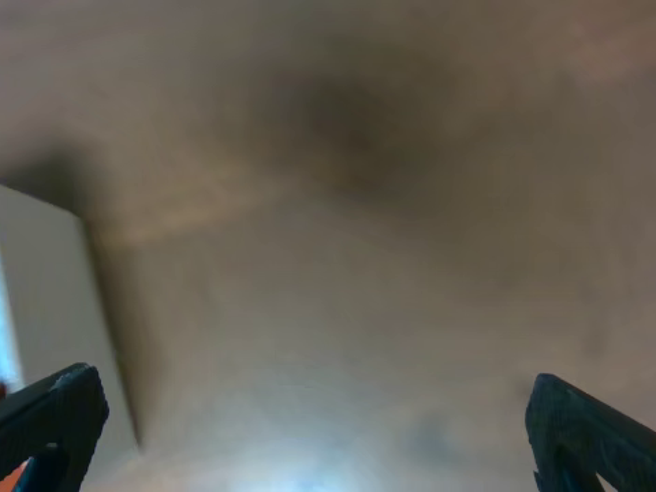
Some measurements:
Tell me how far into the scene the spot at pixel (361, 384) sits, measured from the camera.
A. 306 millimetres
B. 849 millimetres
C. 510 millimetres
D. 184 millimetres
A
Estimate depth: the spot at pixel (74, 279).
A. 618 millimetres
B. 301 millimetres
B
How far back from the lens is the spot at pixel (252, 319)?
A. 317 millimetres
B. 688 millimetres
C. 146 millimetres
A
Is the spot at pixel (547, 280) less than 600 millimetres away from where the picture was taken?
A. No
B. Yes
B
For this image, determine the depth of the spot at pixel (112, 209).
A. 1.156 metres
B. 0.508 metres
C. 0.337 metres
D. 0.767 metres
C
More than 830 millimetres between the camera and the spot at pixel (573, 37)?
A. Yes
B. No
B
